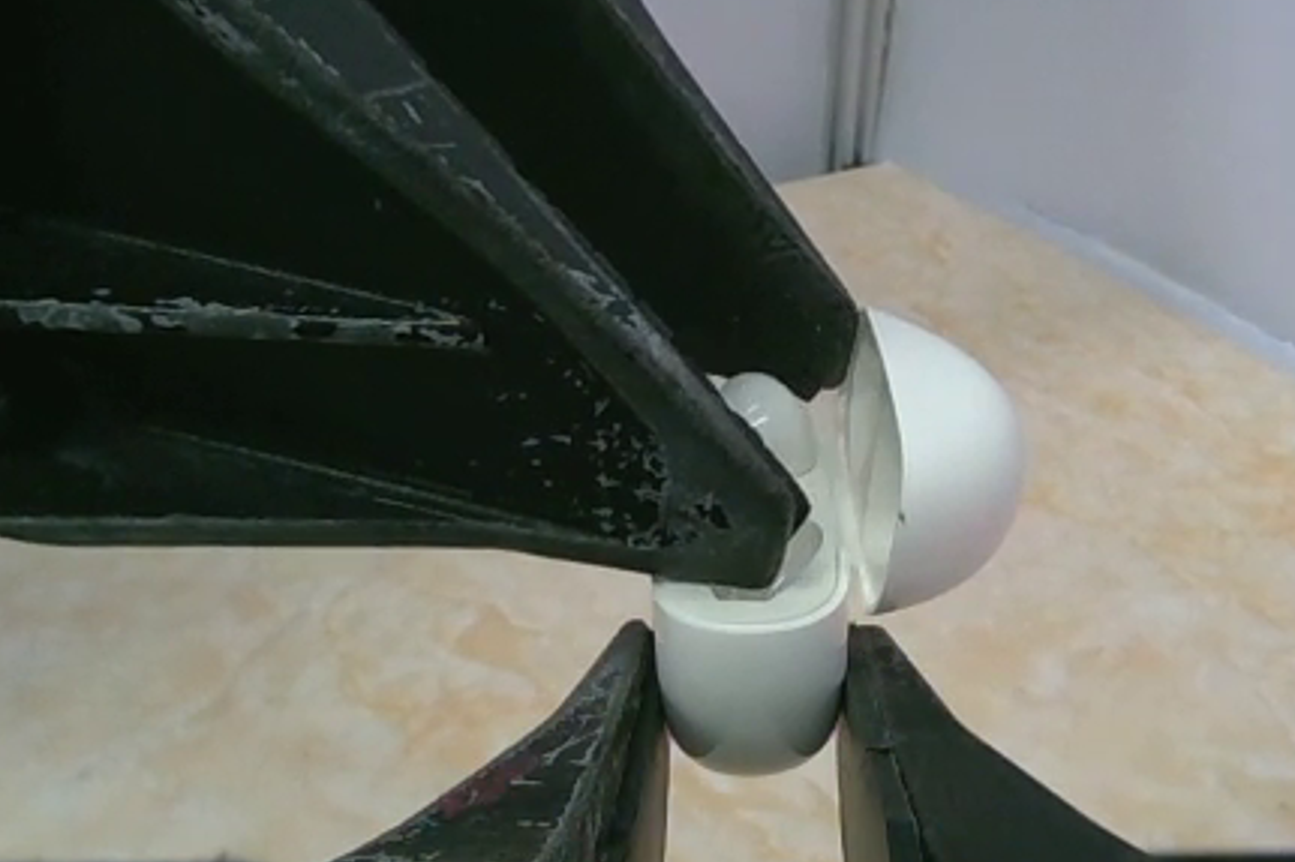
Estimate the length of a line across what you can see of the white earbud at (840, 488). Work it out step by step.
Physical size ≈ 4.9 cm
Opposite edges: (661, 691), (962, 352)
Size in the image = sqrt((962 - 661)^2 + (691 - 352)^2) = 453 px
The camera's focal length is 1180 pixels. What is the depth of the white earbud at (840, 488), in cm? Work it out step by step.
Depth = focal length * physical size / size in the image = 1180 * 4.9 / 453 = 12.8 cm
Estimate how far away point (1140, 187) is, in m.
0.734
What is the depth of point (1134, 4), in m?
0.695
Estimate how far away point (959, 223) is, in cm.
79.9
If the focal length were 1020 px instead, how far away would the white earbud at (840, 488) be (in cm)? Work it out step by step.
Depth = focal length * physical size / size in the image = 1020 * 4.9 / 453 = 11.0 cm
